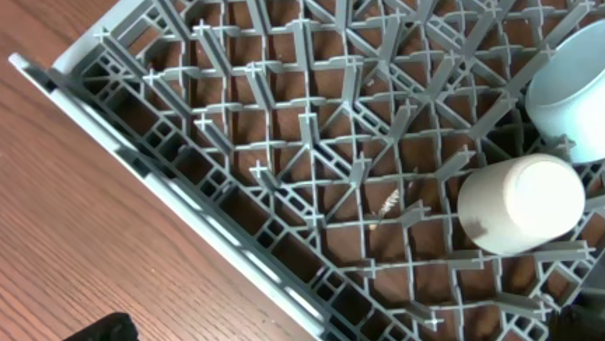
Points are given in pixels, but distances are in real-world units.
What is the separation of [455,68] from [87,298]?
38.6 cm

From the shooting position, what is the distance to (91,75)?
17.19 inches

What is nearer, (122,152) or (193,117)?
(122,152)

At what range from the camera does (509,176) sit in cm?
29.4

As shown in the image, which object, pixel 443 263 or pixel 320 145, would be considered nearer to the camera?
pixel 443 263

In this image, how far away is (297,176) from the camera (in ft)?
1.322

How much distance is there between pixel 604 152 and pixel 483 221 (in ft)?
0.320

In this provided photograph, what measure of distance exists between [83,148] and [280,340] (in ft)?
0.823

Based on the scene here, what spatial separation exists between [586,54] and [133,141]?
0.364 metres

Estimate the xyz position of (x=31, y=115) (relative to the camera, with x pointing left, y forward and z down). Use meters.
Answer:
(0.253, 0.445, -0.051)

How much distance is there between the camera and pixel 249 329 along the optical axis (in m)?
0.391

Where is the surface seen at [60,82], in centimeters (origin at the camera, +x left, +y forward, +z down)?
(18.9, 37.1, -6.9)

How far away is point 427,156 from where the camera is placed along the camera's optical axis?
399mm

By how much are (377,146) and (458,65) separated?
110 mm

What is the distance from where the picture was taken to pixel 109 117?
417 mm

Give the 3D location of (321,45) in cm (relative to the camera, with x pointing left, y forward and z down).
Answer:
(-1.9, 43.0, -11.8)

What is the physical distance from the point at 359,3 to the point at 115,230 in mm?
308

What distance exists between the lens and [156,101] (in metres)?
0.427

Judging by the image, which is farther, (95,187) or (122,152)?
(95,187)

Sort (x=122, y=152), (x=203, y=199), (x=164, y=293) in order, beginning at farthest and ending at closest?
(x=164, y=293)
(x=203, y=199)
(x=122, y=152)

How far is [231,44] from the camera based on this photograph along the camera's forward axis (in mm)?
433

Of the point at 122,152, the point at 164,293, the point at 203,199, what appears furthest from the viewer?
the point at 164,293

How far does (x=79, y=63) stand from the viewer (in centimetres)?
42.2
